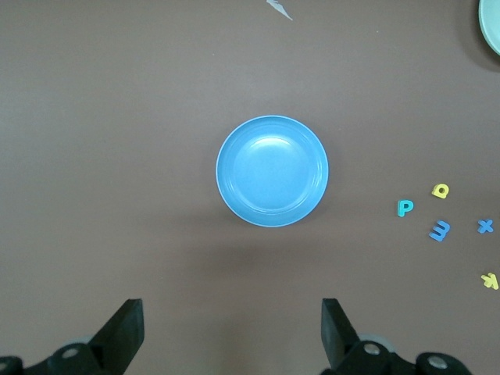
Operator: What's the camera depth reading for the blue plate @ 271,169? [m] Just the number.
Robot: 0.552
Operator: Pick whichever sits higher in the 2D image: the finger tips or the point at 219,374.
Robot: the finger tips
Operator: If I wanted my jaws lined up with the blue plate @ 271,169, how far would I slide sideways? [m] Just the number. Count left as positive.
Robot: -0.044
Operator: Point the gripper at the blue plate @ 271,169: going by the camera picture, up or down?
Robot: up
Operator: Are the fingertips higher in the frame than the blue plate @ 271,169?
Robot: no
